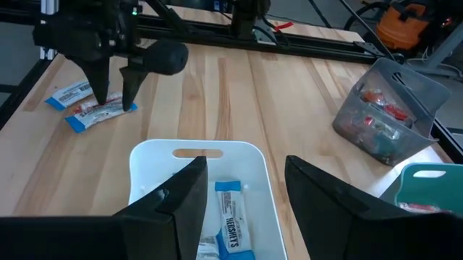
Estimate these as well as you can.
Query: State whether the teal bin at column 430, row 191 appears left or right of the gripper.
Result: Right
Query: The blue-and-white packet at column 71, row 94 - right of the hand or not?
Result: No
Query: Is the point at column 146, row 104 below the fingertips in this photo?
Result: No
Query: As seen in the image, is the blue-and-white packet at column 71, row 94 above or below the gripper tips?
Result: Above
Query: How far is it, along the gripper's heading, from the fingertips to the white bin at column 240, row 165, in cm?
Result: 15.2 cm
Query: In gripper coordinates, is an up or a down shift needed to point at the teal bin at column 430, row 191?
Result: Down
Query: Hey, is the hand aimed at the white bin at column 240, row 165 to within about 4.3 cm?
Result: No
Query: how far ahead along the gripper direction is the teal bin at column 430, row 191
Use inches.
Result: 7.0 in
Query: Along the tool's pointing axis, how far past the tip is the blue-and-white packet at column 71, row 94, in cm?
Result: 25.5 cm
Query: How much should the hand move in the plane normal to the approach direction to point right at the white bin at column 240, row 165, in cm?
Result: Right 0.1 cm / down 8.6 cm
